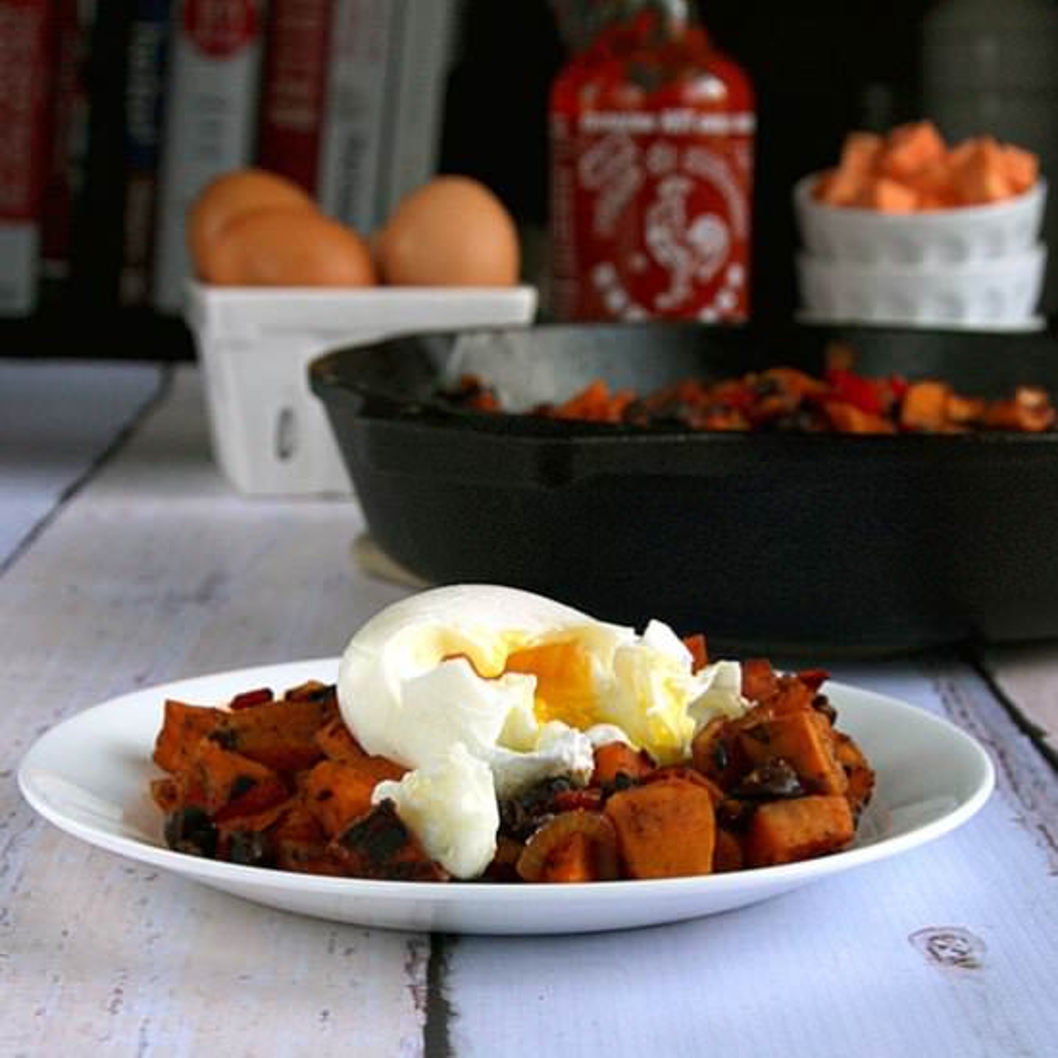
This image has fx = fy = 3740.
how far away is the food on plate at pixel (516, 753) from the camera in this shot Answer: 75 centimetres
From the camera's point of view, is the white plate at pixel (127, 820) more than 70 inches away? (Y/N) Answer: N
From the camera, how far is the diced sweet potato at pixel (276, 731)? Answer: 79 centimetres
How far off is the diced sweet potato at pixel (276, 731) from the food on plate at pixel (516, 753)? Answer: 6 centimetres
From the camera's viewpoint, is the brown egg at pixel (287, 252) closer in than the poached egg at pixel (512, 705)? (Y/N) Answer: N
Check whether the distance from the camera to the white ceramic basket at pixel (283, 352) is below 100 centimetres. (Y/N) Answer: N
